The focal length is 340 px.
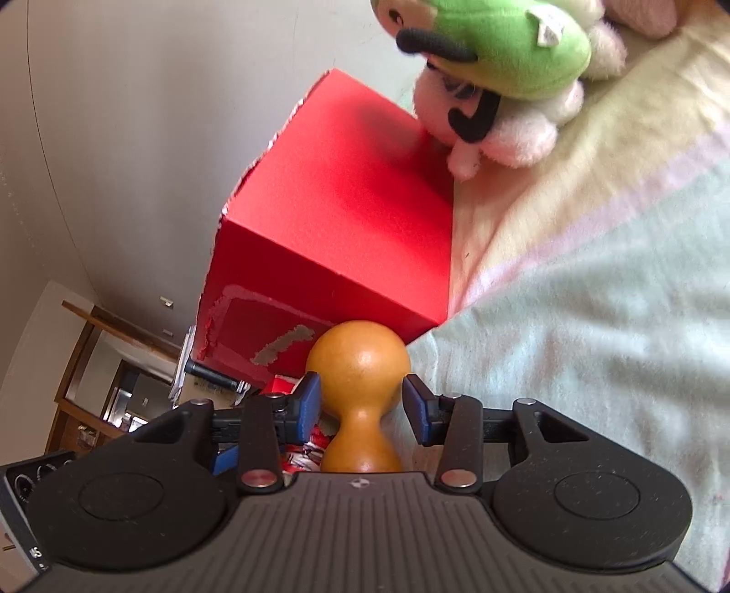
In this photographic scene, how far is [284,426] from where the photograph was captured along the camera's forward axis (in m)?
0.09

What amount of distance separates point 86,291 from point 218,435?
8.973 feet

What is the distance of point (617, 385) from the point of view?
8.3 centimetres

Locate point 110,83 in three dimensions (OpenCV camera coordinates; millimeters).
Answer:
(-723, -612, 626)

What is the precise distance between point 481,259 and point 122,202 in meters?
1.39

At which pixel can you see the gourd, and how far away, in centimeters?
(358, 365), 14.3 centimeters

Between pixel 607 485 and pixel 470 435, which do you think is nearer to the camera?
pixel 607 485

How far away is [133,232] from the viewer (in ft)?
4.03

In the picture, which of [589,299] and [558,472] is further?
[589,299]

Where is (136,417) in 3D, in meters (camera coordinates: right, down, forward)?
(-2.715, 1.453, 3.244)

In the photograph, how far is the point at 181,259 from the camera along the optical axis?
1335 mm

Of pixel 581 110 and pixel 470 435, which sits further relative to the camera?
pixel 581 110

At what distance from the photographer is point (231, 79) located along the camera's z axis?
0.64 meters

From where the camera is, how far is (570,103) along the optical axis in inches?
5.06

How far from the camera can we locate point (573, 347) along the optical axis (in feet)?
0.34

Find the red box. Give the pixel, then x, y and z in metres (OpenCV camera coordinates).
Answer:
[337, 227], at (-0.013, -0.036, 0.175)

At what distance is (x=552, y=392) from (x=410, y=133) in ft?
0.75

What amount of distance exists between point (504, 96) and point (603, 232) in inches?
3.13

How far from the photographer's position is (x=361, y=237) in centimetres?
18.1
